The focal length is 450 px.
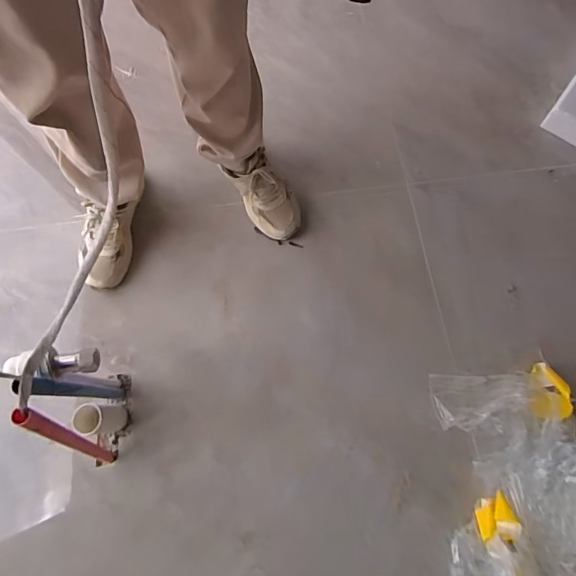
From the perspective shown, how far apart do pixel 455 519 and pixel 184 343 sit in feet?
1.91

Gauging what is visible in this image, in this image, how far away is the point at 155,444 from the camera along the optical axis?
89.7 cm

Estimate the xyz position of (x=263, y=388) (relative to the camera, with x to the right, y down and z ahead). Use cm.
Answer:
(-5.3, 19.0, 93.9)

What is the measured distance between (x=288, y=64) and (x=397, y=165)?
0.41m

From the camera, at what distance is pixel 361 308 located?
0.97 metres

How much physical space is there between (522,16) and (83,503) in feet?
5.38

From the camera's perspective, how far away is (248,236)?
3.303ft

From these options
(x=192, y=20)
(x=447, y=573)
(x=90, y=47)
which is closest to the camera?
(x=90, y=47)

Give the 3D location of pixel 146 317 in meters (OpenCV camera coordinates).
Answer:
(-0.302, 0.054, 0.958)

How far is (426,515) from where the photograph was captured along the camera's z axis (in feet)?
2.89

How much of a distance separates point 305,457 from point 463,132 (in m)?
0.81

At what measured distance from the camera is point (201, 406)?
3.040ft

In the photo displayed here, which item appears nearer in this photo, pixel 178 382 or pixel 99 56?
pixel 99 56

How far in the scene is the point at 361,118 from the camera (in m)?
1.08

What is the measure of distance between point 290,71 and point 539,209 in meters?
0.69

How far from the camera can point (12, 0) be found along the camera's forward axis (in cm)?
42.6

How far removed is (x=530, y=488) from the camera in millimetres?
844

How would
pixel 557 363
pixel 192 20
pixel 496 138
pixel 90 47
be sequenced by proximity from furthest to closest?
pixel 496 138 → pixel 557 363 → pixel 192 20 → pixel 90 47

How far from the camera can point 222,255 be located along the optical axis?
1006 mm

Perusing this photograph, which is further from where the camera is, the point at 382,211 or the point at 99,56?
the point at 382,211

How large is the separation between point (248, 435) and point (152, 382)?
21.4 centimetres

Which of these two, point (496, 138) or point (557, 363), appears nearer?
point (557, 363)

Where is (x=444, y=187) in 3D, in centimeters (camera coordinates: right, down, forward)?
(35.9, -23.9, 103.7)
